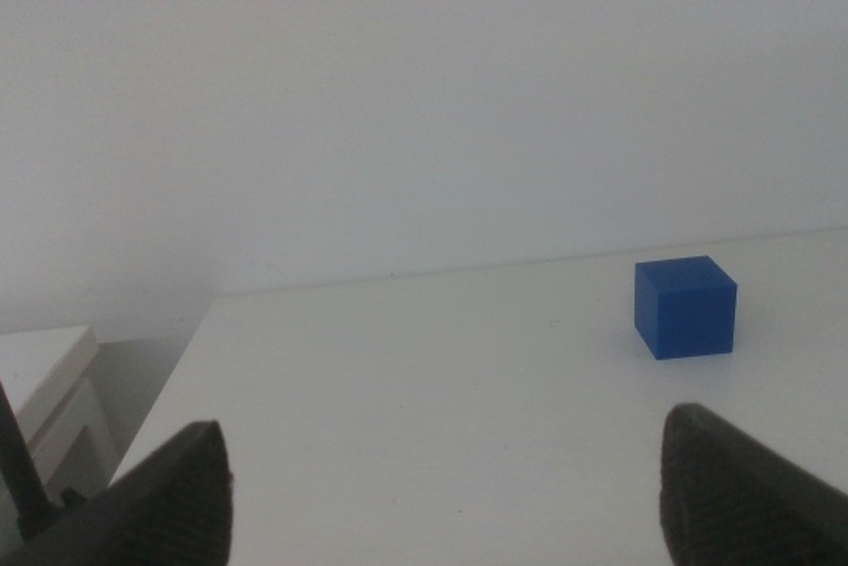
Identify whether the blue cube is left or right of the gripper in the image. Right.
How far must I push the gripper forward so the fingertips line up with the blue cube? 325 mm.
